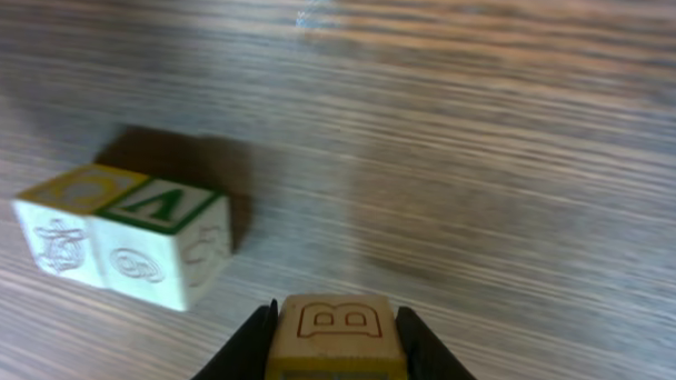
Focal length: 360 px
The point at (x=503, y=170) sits 3.8 inches from the camera.
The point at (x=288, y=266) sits 5.2 inches from the camera.
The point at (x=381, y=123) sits 3.9 inches from the camera.
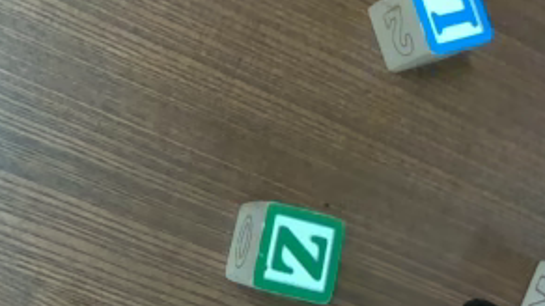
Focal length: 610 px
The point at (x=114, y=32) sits 9.2 inches from the camera.
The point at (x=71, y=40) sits 9.0 inches from the camera.
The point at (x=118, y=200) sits 8.9 inches from the camera.
